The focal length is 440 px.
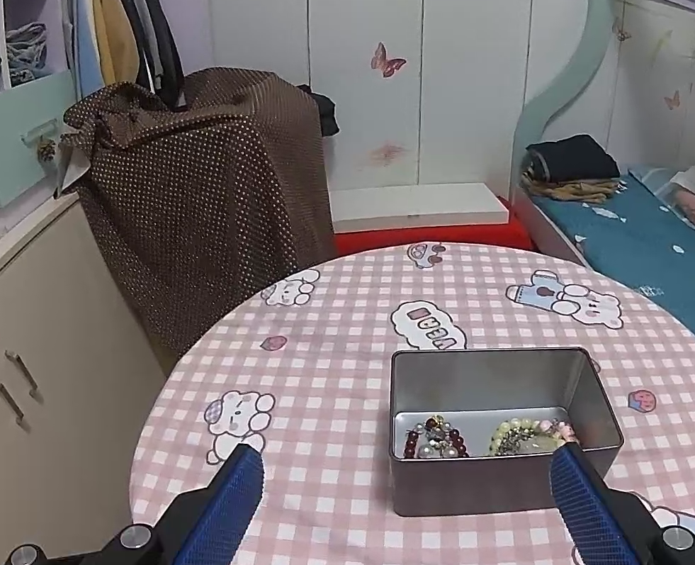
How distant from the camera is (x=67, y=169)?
2.807 feet

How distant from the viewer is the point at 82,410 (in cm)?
80.5

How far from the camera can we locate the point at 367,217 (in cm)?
148.0

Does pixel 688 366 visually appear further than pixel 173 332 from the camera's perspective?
No

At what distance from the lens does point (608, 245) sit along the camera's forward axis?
1121 millimetres

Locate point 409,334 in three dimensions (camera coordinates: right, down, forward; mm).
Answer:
(60, 51, 427)

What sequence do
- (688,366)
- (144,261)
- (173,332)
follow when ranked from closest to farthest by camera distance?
(688,366)
(144,261)
(173,332)

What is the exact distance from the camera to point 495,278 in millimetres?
499

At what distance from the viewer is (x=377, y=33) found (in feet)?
4.586

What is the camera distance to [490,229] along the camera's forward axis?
4.694 ft

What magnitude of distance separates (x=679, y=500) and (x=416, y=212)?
1312 millimetres

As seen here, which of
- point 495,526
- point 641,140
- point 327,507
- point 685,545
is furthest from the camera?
point 641,140

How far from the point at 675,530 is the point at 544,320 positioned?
0.392 meters

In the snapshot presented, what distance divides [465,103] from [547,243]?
61.8 centimetres

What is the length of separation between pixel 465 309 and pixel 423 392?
156 mm

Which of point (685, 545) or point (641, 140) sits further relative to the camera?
point (641, 140)

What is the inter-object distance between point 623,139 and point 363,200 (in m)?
1.139

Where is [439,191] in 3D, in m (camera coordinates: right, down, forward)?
(0.344, -0.352, 1.634)

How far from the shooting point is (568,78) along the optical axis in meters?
1.416

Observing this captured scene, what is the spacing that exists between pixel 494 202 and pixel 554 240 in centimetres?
28.3

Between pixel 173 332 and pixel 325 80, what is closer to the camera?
pixel 173 332

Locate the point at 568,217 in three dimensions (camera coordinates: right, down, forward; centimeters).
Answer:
(70.2, -22.5, 128.0)

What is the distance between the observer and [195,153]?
2.827ft
